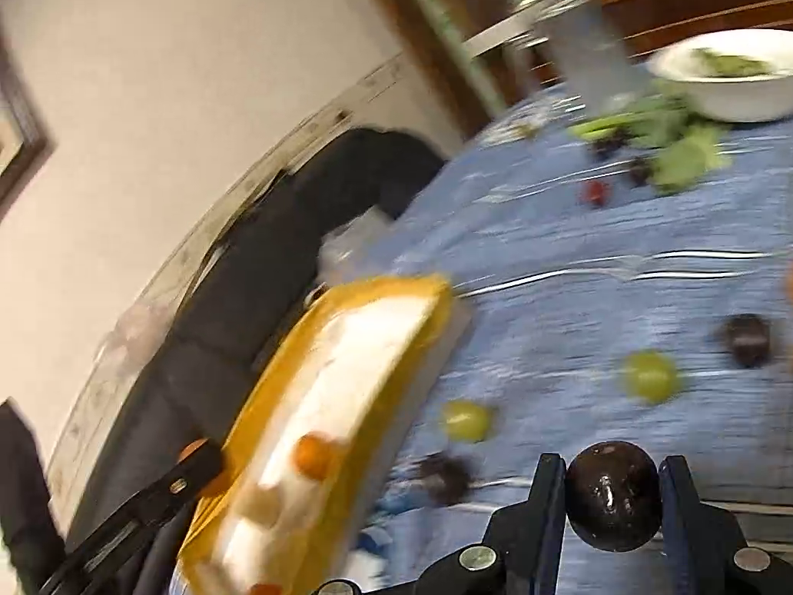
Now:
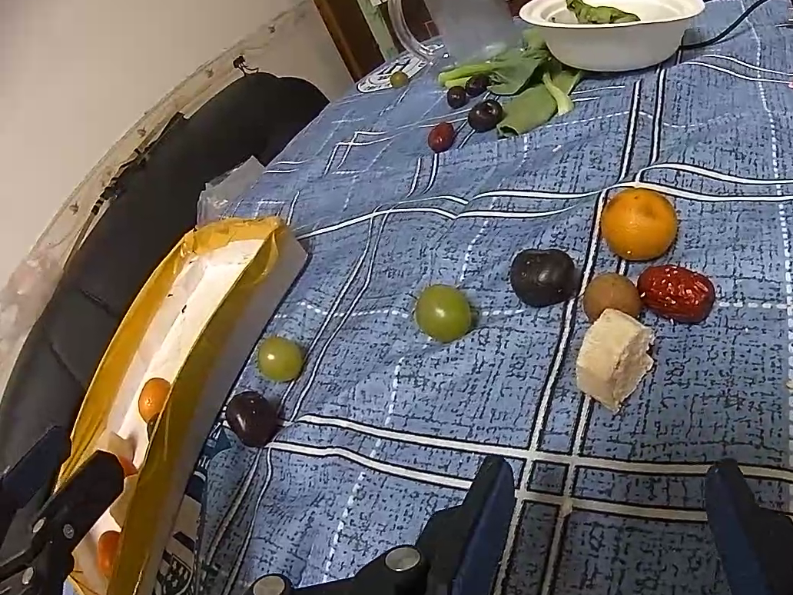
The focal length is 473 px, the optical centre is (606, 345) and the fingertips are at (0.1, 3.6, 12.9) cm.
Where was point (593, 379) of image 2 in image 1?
out of view
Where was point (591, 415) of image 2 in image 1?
out of view
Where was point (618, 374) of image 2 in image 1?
out of view
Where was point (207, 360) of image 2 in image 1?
[379, 419]
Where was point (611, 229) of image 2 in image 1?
out of view
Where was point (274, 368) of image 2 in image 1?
[460, 429]
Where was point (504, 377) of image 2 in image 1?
[725, 437]
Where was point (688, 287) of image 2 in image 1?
out of view
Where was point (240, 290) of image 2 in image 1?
[416, 350]
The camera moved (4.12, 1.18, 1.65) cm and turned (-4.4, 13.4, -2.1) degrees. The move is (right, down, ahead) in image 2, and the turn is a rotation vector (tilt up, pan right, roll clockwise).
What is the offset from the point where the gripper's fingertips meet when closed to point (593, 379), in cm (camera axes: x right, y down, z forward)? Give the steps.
In image 1: out of view, so can't triangulate
Depth by eye ≈ 14.8 cm
Right of the camera = (x - centre x) × depth / focal length = (593 - 606) × 14.8 / 473 = -0.4 cm
Down from the camera = (y - centre y) × depth / focal length = (379 - 345) × 14.8 / 473 = 1.1 cm
Offset = (right, down, depth) - fingertips = (-0.4, 1.1, 14.8) - (0.1, 3.6, 12.9) = (-0.5, -2.5, 1.9) cm
If I closed now, would that point be between the fingertips? no
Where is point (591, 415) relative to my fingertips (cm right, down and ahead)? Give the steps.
In image 1: out of view, so can't triangulate
Depth by eye ≈ 16.5 cm
Right of the camera = (x - centre x) × depth / focal length = (591 - 606) × 16.5 / 473 = -0.5 cm
Down from the camera = (y - centre y) × depth / focal length = (415 - 345) × 16.5 / 473 = 2.4 cm
Offset = (right, down, depth) - fingertips = (-0.5, 2.4, 16.5) - (0.1, 3.6, 12.9) = (-0.6, -1.2, 3.6) cm
If I closed now, would that point be between the fingertips? no
